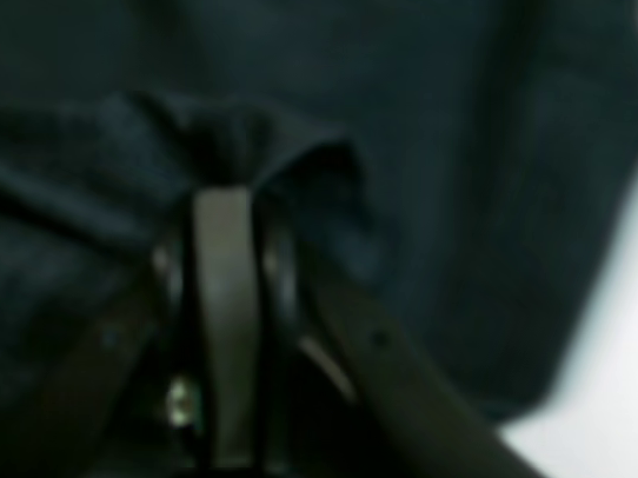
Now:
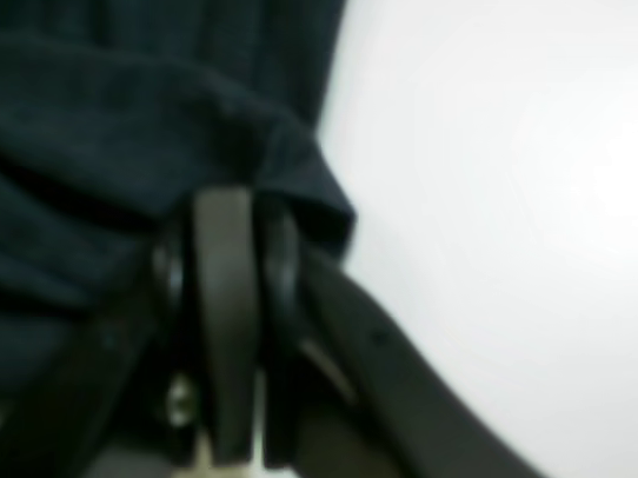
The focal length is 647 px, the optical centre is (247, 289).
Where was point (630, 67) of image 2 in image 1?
out of view
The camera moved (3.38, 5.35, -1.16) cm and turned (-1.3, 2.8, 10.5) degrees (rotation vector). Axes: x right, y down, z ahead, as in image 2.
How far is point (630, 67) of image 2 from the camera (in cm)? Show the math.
Match in image 1: out of view, so can't triangulate
Depth ≈ 12.7 cm
